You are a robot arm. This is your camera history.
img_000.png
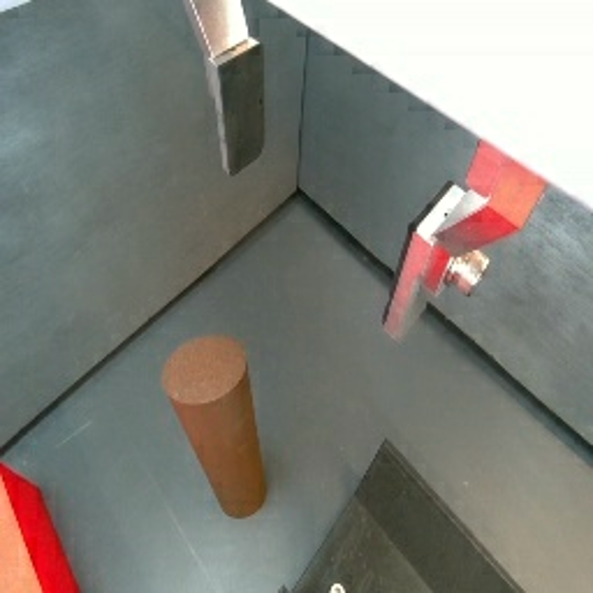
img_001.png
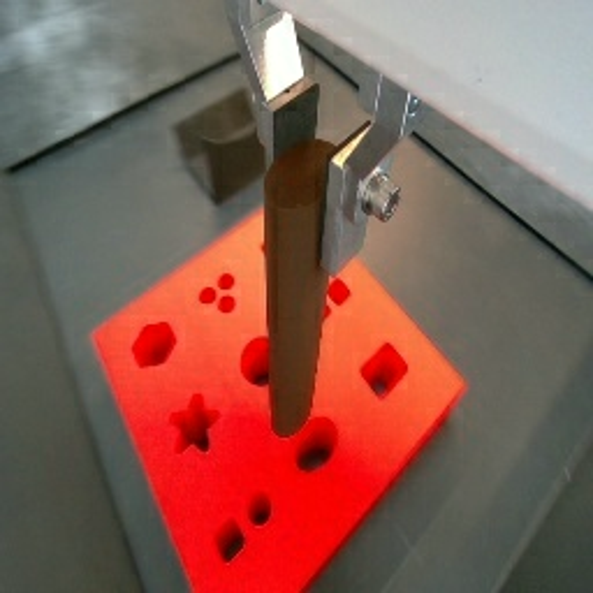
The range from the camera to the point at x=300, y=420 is 23 centimeters.
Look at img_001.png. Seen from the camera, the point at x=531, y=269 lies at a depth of 41 centimeters.
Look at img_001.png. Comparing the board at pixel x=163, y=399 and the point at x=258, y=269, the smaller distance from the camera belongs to the board at pixel x=163, y=399.
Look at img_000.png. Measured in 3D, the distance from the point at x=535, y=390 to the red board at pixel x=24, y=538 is 37 centimeters.
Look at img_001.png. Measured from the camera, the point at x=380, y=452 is 27 centimeters away.
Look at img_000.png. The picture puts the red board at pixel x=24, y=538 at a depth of 21 centimeters.
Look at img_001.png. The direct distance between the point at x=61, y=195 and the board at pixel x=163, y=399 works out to 32 centimeters.
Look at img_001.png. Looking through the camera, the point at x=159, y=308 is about 33 centimeters away.
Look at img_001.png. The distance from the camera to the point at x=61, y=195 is 48 centimeters.
